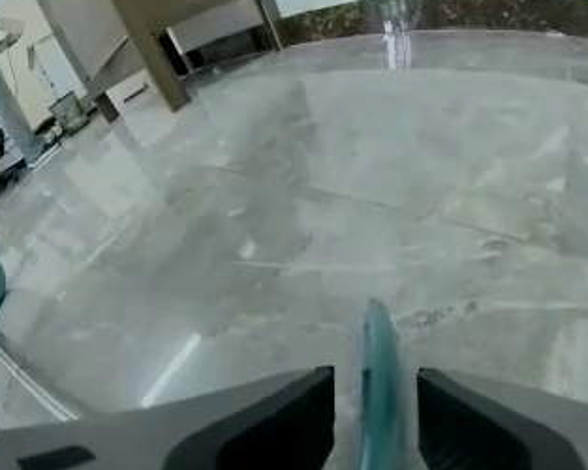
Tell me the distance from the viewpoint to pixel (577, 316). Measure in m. approx. 0.095 metres
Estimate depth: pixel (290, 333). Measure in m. approx. 0.163 metres
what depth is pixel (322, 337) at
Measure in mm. approx. 153 millimetres
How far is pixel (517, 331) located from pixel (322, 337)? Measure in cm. approx. 10.4 centimetres
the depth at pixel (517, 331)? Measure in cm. approx. 10.8 centimetres
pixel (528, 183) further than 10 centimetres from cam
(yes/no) yes
